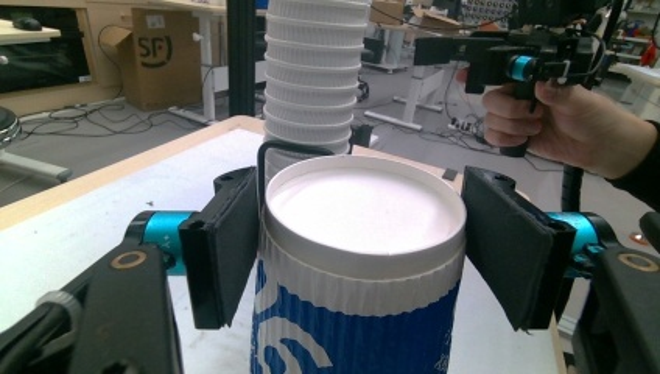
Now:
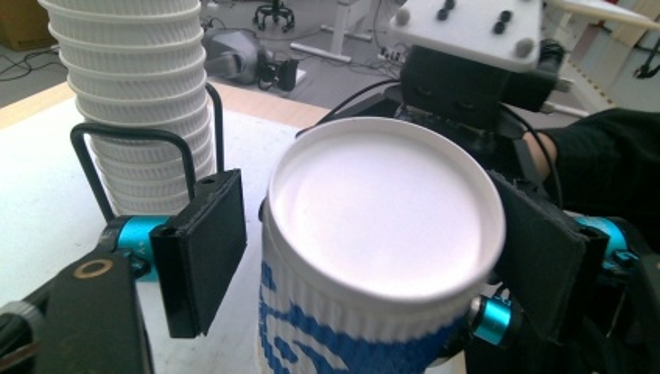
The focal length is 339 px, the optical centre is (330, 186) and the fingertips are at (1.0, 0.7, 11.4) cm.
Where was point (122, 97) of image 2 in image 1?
[304, 122]
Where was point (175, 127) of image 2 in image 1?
[333, 147]
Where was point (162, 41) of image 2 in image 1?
[338, 85]
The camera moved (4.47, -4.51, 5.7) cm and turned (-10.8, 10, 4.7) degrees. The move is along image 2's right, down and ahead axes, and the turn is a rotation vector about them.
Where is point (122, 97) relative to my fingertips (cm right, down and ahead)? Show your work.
Same point in image 1: (304, 122)
Lens distortion: small
Corrected for the turn = (304, 122) rotated by (10.8, -10, -4.7) degrees = (231, 54)
Parallax in x = 231 - 122 = 109 px
Pixels from centre = 231 - 330 = -99 px
Depth = (focal length · move right - pixels from centre · move ahead) / parallax = (339 · 4.47 - (-99) · 5.7) / 109 = (1515.33 - (-564.3)) / 109 = 2079.63 / 109 = 19.1 cm
Right of the camera = (x - centre x) · depth / focal length = (122 - 330) · 19.1 / 339 = -11.7 cm
Down from the camera = (y - centre y) · depth / focal length = (97 - 186) · 19.1 / 339 = -5.0 cm
Offset = (right, down, depth) - fingertips = (-11.7, -5.0, 19.1) - (1.0, 0.7, 11.4) = (-12.7, -5.7, 7.7) cm
Between the fingers? no
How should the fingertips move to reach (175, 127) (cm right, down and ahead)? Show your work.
Same point in image 1: (333, 147)
Lens distortion: small
Corrected for the turn = (333, 147) rotated by (10.8, -10, -4.7) degrees = (266, 81)
Parallax in x = 266 - 175 = 91 px
Pixels from centre = 266 - 330 = -64 px
Depth = (focal length · move right - pixels from centre · move ahead) / parallax = (339 · 4.47 - (-64) · 5.7) / 91 = (1515.33 - (-364.8)) / 91 = 1880.13 / 91 = 20.7 cm
Right of the camera = (x - centre x) · depth / focal length = (175 - 330) · 20.7 / 339 = -9.5 cm
Down from the camera = (y - centre y) · depth / focal length = (127 - 186) · 20.7 / 339 = -3.6 cm
Offset = (right, down, depth) - fingertips = (-9.5, -3.6, 20.7) - (1.0, 0.7, 11.4) = (-10.5, -4.3, 9.3) cm
Between the fingers? no
